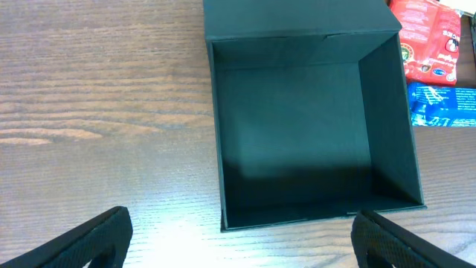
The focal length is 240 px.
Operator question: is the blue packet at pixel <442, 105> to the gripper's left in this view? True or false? false
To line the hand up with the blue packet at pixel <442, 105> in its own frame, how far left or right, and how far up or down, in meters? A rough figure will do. right: 0.24 meters and down: 0.02 meters
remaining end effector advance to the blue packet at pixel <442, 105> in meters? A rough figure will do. about 0.20 meters
